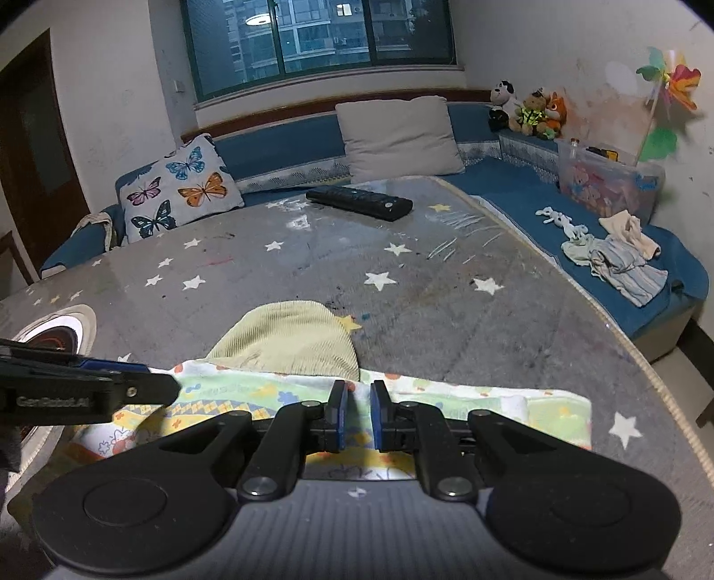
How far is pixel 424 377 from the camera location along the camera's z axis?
0.620 feet

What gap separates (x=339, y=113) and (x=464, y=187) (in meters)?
0.743

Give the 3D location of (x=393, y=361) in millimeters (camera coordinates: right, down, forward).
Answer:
(22, 33, 202)

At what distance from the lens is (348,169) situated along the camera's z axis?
1.682 meters

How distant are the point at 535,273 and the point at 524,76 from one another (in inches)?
75.53

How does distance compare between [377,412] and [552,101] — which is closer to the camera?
[377,412]

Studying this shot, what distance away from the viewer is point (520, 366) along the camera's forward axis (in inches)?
7.20

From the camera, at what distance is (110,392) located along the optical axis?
0.108 m

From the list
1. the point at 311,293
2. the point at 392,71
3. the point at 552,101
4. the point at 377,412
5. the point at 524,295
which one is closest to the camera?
the point at 377,412

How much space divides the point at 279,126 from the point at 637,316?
5.740ft

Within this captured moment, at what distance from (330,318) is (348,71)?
7.975ft

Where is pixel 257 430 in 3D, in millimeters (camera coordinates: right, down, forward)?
(-28, 34, 86)

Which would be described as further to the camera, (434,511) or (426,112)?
(426,112)

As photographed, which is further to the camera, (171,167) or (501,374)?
(171,167)

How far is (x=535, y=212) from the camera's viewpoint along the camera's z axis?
3.428 ft

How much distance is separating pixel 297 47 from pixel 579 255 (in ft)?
7.865

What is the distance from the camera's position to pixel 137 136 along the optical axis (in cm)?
147.8

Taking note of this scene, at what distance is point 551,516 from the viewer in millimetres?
41

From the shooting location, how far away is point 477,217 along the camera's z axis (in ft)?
1.165

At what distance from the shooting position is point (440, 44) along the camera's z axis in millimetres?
1967

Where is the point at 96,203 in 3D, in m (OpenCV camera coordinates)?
(-1.742, -0.700, 1.621)

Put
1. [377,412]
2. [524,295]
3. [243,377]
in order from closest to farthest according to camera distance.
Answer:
[377,412] → [243,377] → [524,295]

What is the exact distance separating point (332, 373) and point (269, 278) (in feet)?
0.522
